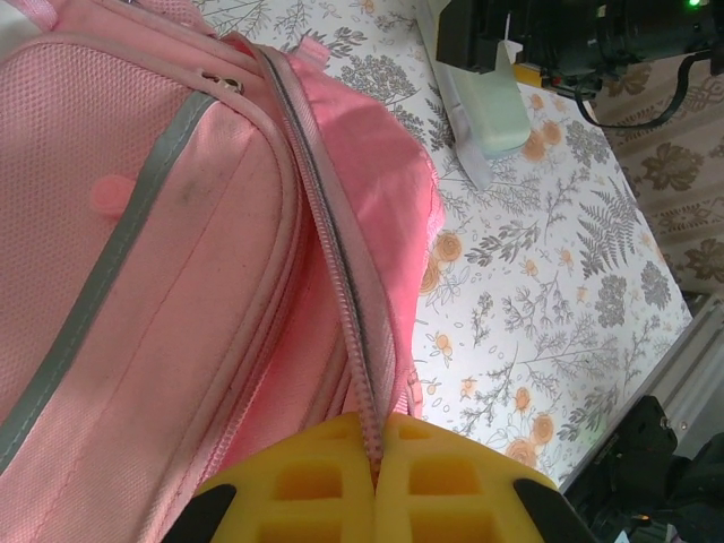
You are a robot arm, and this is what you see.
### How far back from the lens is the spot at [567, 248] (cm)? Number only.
48.7

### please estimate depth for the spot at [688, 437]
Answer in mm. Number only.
533

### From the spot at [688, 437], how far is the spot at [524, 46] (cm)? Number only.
50.7

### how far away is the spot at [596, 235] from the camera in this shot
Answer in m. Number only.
0.513

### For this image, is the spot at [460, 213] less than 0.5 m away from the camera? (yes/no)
Yes.

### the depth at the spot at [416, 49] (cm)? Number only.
43.4

